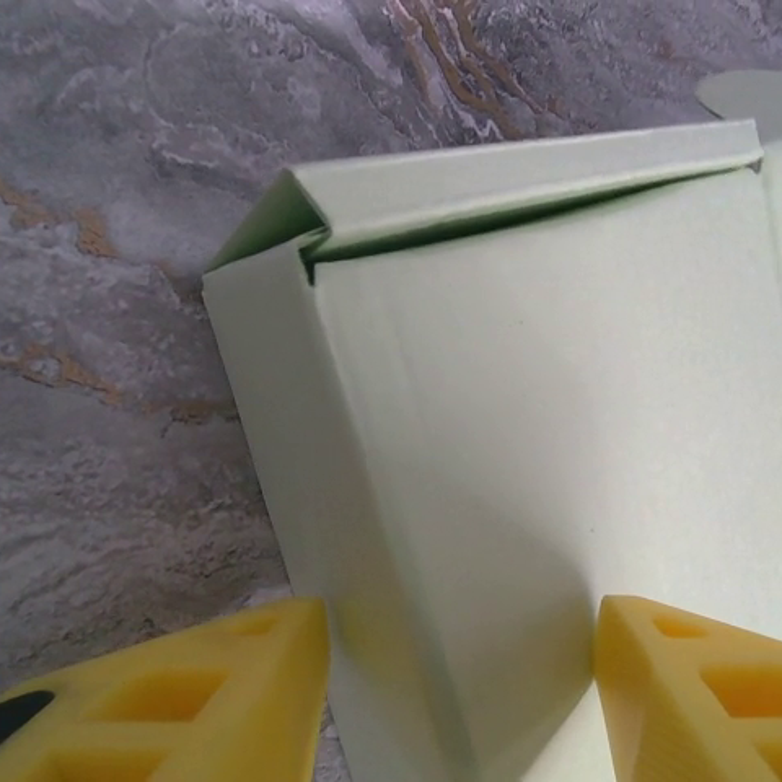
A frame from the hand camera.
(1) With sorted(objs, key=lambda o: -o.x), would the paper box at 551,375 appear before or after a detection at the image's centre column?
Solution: before
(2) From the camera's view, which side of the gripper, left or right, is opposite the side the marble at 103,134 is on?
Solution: right
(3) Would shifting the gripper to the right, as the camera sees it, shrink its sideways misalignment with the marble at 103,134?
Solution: no
